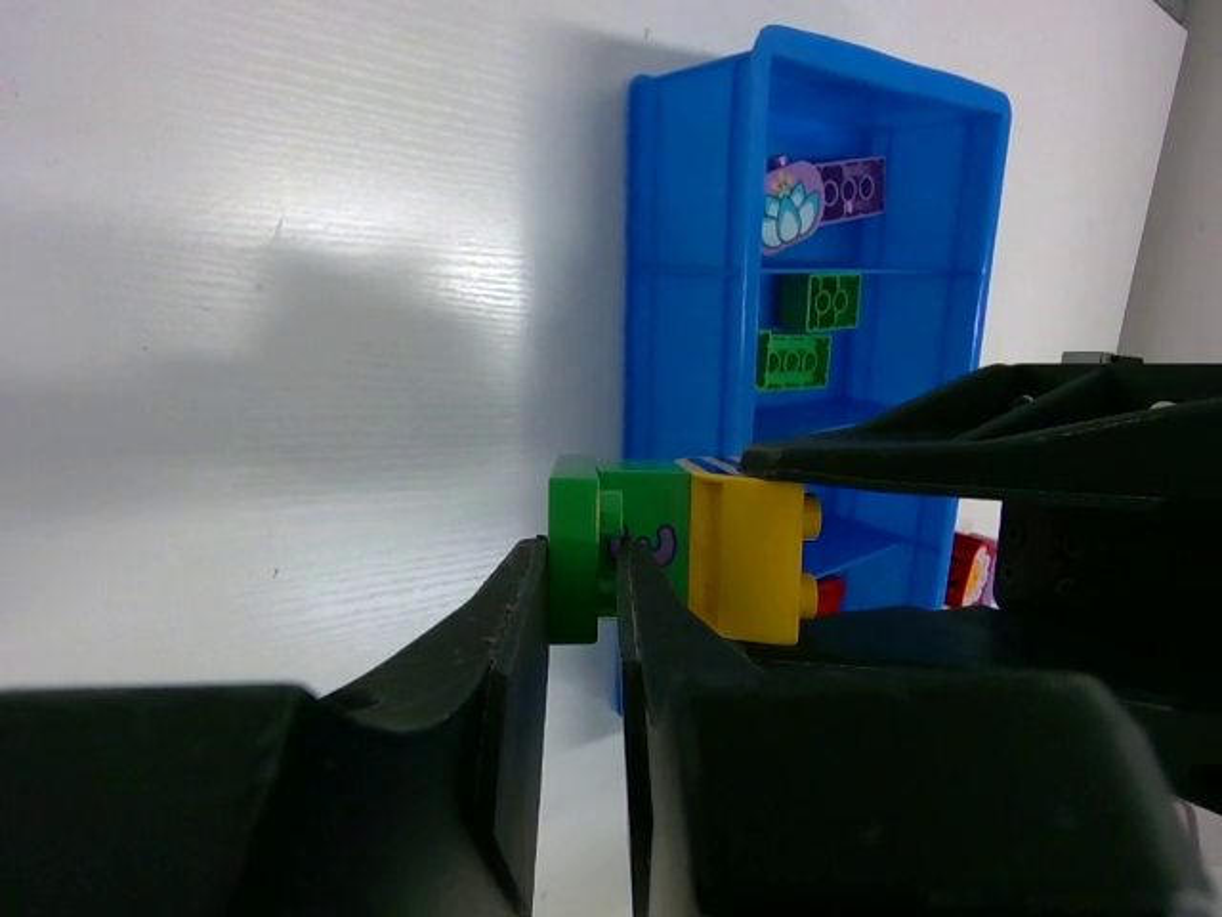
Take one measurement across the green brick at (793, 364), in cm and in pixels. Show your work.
Physical size ≈ 3.1 cm
Edges: (792, 388), (795, 335)
Size in the image = sqrt((795 - 792)^2 + (388 - 335)^2) = 53 px
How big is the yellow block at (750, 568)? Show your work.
Physical size ≈ 3.1 cm
Edges: (747, 640), (754, 480)
Size in the image = sqrt((754 - 747)^2 + (640 - 480)^2) = 160 px
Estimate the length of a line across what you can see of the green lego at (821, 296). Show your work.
Physical size ≈ 3.2 cm
Edges: (821, 274), (821, 329)
Size in the image = 329 - 274 = 55 px
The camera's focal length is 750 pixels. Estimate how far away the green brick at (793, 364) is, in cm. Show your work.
Distance = focal length * physical size / size in the image = 750 * 3.1 / 53 = 43.9 cm
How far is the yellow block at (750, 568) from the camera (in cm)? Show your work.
Distance = focal length * physical size / size in the image = 750 * 3.1 / 160 = 14.5 cm
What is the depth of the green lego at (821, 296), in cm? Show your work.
Distance = focal length * physical size / size in the image = 750 * 3.2 / 55 = 43.6 cm
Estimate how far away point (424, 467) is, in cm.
32.2
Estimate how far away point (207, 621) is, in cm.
28.2
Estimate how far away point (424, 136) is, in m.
0.291
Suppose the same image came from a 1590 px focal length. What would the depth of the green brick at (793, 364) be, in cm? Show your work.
Distance = focal length * physical size / size in the image = 1590 * 3.1 / 53 = 93.0 cm
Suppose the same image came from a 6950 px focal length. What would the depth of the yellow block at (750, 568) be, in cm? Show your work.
Distance = focal length * physical size / size in the image = 6950 * 3.1 / 160 = 134.7 cm
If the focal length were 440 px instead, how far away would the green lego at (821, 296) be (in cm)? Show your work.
Distance = focal length * physical size / size in the image = 440 * 3.2 / 55 = 25.6 cm
